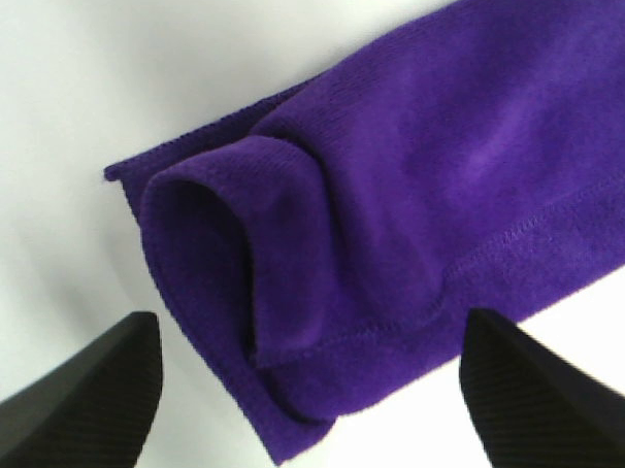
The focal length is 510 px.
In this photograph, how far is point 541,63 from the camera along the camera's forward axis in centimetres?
18.8

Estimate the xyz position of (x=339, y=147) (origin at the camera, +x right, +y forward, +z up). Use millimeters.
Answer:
(9, 165, 28)

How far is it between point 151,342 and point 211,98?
0.320 ft

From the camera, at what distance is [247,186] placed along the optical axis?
0.154 m

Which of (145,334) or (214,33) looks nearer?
(145,334)

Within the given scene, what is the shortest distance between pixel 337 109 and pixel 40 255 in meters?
0.112

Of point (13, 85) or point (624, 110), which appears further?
point (624, 110)

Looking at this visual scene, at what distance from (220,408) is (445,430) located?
9.2cm

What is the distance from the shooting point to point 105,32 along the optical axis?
16.9cm

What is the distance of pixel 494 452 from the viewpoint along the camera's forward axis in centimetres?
10.7

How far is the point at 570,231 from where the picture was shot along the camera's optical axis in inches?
8.11

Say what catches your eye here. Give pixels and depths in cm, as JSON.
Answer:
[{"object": "cloth", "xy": [448, 174], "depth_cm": 18.8}]

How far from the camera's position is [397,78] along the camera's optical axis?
0.176 m

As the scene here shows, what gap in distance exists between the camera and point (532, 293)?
205 mm

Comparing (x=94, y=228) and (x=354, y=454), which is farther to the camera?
(x=354, y=454)

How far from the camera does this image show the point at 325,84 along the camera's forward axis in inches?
6.77

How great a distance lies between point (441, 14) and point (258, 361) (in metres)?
0.140

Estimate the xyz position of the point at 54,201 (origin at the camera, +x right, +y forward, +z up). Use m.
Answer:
(-0.087, 0.173, 0.011)
